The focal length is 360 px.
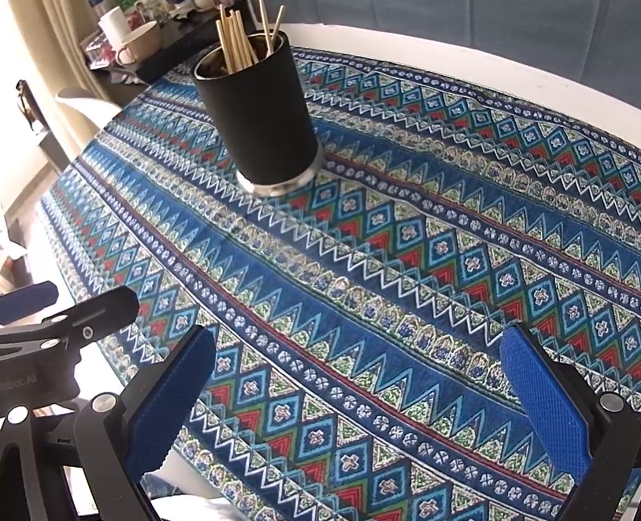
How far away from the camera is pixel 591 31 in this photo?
31.5cm

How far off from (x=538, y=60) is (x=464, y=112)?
0.623 feet

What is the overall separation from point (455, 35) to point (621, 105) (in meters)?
0.31

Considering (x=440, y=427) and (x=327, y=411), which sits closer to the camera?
(x=440, y=427)

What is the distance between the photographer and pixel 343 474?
25.3 centimetres

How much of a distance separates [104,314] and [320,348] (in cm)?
20.7

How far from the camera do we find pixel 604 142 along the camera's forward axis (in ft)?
1.09

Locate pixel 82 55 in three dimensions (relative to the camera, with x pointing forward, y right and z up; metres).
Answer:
(0.881, -0.855, 0.674)

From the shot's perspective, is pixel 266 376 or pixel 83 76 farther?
pixel 83 76

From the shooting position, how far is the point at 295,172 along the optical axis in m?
0.41

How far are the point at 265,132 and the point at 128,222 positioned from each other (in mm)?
264

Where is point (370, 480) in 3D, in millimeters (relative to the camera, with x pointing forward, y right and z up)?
(245, 36, -178)

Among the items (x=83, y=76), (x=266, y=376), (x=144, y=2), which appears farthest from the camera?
(x=83, y=76)

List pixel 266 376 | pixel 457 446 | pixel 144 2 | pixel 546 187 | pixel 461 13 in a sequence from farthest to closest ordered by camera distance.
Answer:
pixel 144 2
pixel 461 13
pixel 546 187
pixel 266 376
pixel 457 446

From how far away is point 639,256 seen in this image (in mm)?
267

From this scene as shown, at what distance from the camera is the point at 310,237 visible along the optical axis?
375 millimetres

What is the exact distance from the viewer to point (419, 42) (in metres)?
0.55

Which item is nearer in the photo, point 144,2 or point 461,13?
point 461,13

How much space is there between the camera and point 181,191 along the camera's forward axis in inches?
18.35

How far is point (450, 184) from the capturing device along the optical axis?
0.37 m

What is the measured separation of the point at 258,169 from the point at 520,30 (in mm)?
452

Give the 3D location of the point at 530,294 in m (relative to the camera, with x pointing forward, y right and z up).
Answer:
(0.289, 0.192, -0.036)

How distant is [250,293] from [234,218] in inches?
4.12
